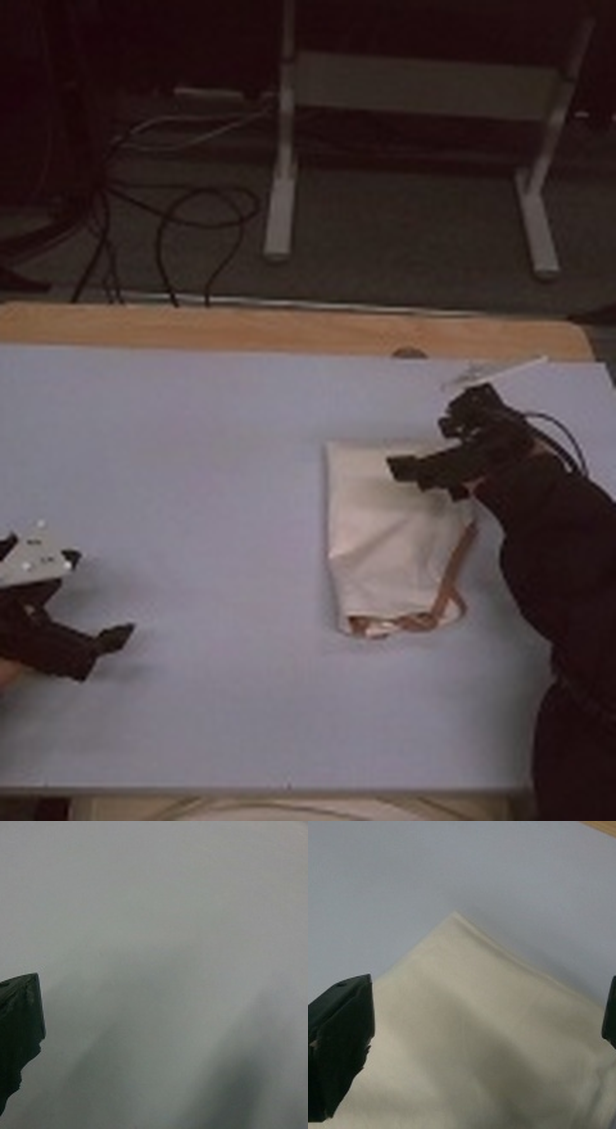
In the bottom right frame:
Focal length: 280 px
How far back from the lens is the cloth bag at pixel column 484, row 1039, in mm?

Its depth is about 170 millimetres.

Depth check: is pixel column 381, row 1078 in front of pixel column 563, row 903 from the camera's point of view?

yes

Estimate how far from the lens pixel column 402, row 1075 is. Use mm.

I'd say 166 millimetres.

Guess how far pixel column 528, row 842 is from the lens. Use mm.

The camera is 243 millimetres from pixel column 528, row 842.

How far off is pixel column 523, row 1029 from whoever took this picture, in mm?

Close to 170 millimetres.

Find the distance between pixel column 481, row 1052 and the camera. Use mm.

167 millimetres.

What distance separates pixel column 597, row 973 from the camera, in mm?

Roughly 183 millimetres.

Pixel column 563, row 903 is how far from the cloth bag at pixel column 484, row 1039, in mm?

119 millimetres

